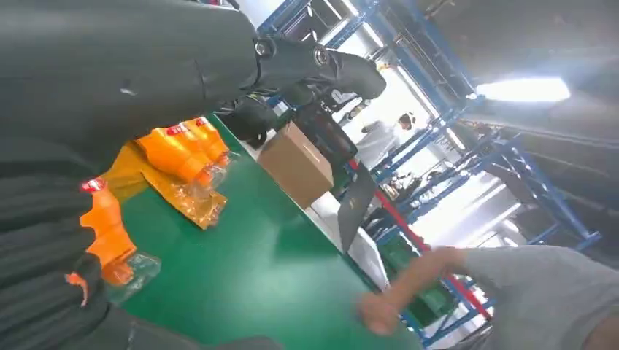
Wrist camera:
The spot at pixel x=287, y=176 sits ninety-seven centimetres from the camera.
The estimated depth of the spot at pixel x=305, y=170 from the camera is ninety-seven centimetres.
The spot at pixel x=285, y=181 is at a depth of ninety-eight centimetres.
